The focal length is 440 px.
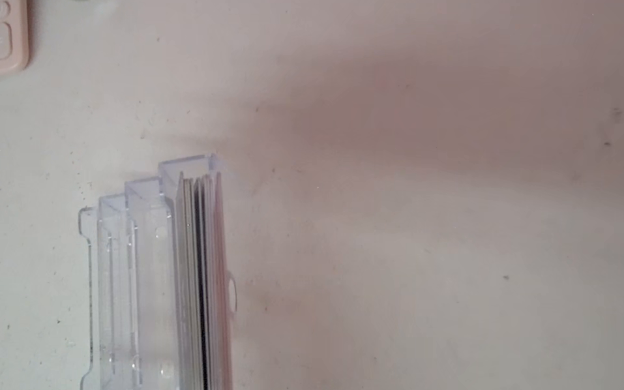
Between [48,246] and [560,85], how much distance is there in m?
0.311

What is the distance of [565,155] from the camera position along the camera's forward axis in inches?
10.21

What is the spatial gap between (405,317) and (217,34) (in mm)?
194

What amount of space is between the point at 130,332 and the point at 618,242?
0.859 ft

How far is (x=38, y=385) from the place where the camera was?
245 millimetres

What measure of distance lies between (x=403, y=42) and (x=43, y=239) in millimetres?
251

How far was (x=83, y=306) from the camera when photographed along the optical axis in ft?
0.823

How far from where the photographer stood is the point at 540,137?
261 mm

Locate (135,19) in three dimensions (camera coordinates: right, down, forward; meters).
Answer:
(-0.121, -0.112, 0.278)

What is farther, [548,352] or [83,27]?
[83,27]

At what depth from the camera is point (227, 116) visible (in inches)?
10.49

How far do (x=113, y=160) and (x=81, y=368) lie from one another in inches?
4.78

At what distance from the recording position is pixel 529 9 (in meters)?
0.272

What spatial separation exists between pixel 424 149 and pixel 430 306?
8.0 centimetres

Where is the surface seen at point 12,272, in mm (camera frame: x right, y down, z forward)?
(-196, 48, 254)

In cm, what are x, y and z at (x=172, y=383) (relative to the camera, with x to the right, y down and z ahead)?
(-8.2, 10.2, 24.5)

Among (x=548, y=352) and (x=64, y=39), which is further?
(x=64, y=39)

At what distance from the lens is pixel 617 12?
0.270 m

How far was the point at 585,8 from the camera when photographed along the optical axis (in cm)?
27.1

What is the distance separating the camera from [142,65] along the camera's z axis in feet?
0.896
